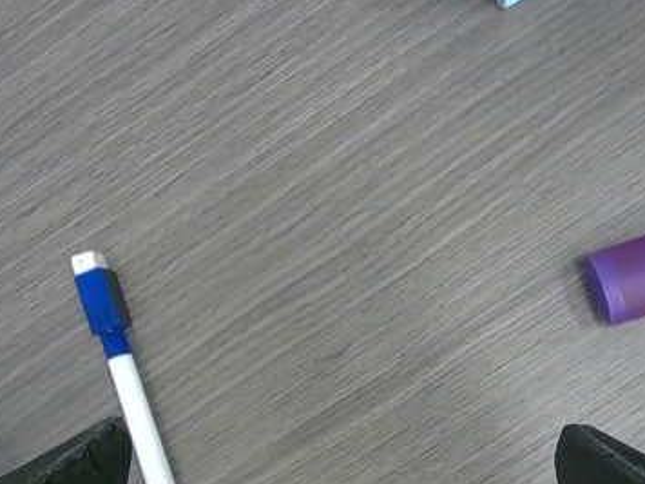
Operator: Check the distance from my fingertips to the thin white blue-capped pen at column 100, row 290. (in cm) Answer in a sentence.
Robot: Distance is 14.6 cm.
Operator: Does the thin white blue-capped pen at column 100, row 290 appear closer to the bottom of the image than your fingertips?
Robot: No.
